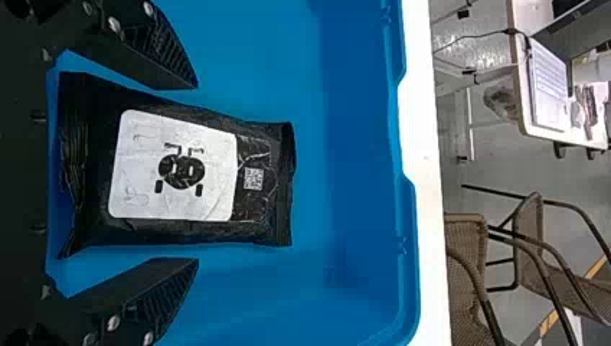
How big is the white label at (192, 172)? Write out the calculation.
True size ≈ 6.4 cm
Edges: (115, 162), (235, 178)
Apparent size = √((235 − 115)² + (178 − 162)²) = 121 px
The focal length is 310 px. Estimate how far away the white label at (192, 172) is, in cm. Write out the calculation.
Distance from the camera = focal length × true size / apparent size = 310 × 6.4 / 121 = 16.4 cm
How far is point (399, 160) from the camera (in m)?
0.246
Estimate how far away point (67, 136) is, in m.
0.147
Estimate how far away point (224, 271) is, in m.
0.219
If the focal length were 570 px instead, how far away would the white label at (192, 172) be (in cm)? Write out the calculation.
Distance from the camera = focal length × true size / apparent size = 570 × 6.4 / 121 = 30.1 cm
